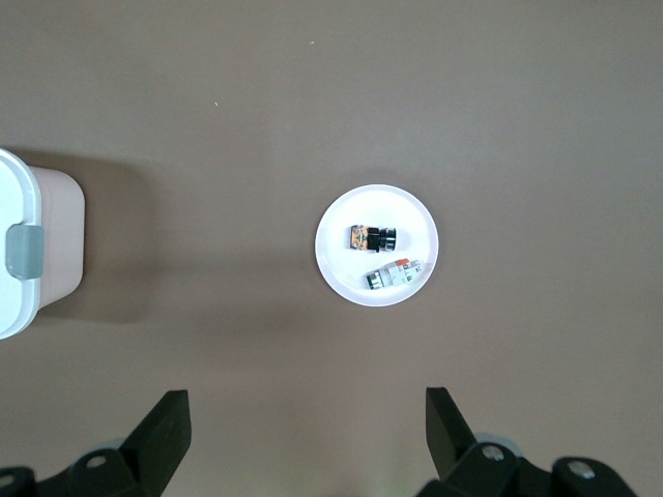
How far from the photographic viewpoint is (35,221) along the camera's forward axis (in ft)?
1.551

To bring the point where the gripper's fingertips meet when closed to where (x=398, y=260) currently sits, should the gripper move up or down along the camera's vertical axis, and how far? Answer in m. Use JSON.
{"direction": "up", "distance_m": 0.044}

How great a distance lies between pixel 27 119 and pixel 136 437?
26.88 inches

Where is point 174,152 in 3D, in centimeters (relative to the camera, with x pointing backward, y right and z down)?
(-60.6, -24.2, -14.8)

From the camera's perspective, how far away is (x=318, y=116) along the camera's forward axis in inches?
23.51

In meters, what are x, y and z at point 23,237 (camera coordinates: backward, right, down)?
(-0.464, -0.363, -0.015)

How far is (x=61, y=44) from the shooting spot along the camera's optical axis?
587 mm

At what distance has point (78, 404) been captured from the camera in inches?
26.05

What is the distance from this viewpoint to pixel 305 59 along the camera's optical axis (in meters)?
0.587

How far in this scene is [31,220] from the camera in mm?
470

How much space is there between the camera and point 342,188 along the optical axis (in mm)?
611

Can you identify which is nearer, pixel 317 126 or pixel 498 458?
pixel 498 458

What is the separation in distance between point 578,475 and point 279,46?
62.0 centimetres

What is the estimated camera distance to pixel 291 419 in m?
0.660

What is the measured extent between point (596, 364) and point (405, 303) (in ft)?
1.074

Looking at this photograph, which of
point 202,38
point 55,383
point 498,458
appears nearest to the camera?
point 498,458

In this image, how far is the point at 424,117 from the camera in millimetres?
595

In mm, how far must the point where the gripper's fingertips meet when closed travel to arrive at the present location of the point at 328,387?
515

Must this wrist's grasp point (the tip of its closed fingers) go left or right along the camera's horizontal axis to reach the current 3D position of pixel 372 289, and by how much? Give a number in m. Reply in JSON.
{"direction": "right", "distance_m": 0.069}

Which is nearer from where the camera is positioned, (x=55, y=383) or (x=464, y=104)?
(x=464, y=104)

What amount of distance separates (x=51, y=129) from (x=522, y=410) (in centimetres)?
86.6

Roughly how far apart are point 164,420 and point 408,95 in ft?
1.866

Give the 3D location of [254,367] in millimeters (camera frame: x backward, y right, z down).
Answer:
(-649, -129, 190)

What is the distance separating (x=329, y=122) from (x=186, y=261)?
308 mm

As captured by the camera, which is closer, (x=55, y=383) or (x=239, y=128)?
(x=239, y=128)

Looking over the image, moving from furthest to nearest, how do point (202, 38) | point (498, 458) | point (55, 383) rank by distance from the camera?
point (55, 383) → point (202, 38) → point (498, 458)

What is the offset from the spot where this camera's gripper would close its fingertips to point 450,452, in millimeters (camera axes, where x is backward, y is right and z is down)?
(46, 45, 0)
